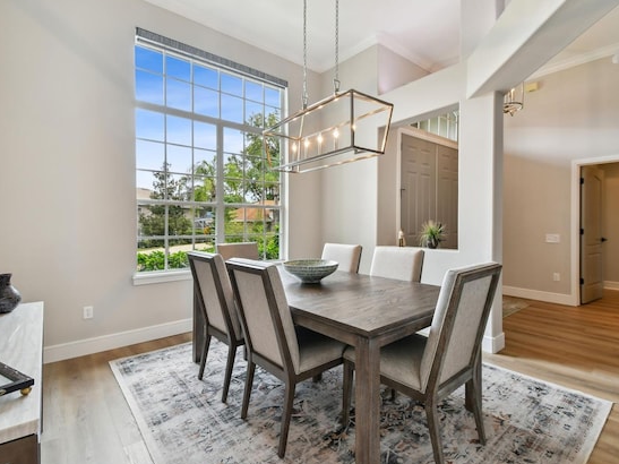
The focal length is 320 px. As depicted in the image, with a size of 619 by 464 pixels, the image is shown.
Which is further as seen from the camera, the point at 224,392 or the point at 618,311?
the point at 618,311

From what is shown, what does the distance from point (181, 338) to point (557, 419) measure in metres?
3.24

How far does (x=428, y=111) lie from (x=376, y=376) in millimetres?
3014

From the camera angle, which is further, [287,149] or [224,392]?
[287,149]

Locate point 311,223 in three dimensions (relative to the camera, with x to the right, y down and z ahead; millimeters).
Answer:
(49, -124, 4750)

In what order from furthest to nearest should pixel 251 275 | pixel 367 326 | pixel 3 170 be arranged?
pixel 3 170
pixel 251 275
pixel 367 326

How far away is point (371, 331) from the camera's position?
1.38 meters

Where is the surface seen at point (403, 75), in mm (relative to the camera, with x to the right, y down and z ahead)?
(1320, -2182, 4444)

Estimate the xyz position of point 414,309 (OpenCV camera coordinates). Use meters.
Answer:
(0.56, 0.41, 1.69)

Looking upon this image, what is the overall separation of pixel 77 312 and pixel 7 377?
2279 mm

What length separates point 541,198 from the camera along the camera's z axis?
4.75 metres

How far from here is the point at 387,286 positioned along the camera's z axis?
2.27 metres

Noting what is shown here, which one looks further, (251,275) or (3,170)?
(3,170)

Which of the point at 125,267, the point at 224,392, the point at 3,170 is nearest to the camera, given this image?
the point at 224,392

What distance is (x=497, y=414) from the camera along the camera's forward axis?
6.43ft

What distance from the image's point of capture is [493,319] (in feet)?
9.64

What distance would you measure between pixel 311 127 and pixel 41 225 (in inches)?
130

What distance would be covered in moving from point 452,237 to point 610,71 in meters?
3.07

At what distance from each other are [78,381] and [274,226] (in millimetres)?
2593

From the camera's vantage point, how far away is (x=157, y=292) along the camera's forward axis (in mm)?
3505

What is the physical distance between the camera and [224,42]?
391cm

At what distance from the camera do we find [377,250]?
2.87m

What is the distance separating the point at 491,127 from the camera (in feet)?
9.49
